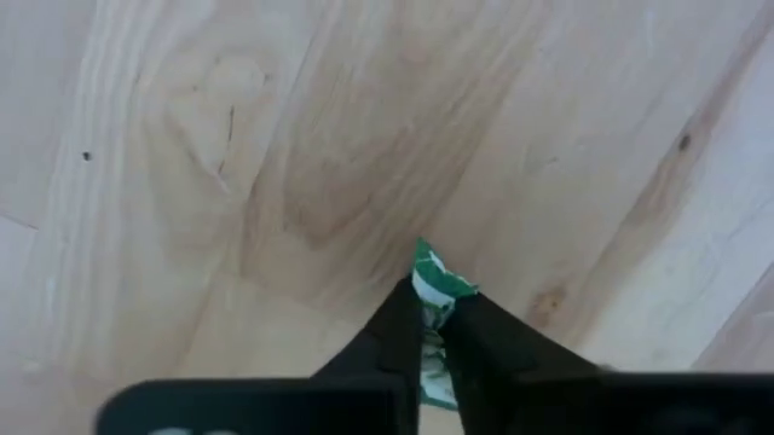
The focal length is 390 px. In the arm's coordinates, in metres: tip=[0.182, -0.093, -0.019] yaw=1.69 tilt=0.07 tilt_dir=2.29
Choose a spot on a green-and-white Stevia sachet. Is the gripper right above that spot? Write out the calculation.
Green-and-white Stevia sachet: at (442, 285)
Going straight down, the gripper lands at: (426, 289)
Error right in the picture ≈ 0.002 m
Error up in the picture ≈ 0.008 m
Picture right, in the arm's axes = (cos(yaw), sin(yaw)) = (cos(1.69), sin(1.69)) = (-0.119, 0.993)
Picture up, in the arm's axes = (-sin(yaw), cos(yaw)) = (-0.993, -0.119)
Move = error right × picture right + error up × picture up = 0.002 × (-0.119, 0.993) + 0.008 × (-0.993, -0.119) = (-0.008, 0.001) m
Target = tip + move = (0.182, -0.093) + (-0.008, 0.001) = (0.174, -0.092) m
Distance to move = √((-0.008)² + 0.001²) = 0.008 m
Lined up (within 0.02 m)? 0.008 < 0.02, so yes
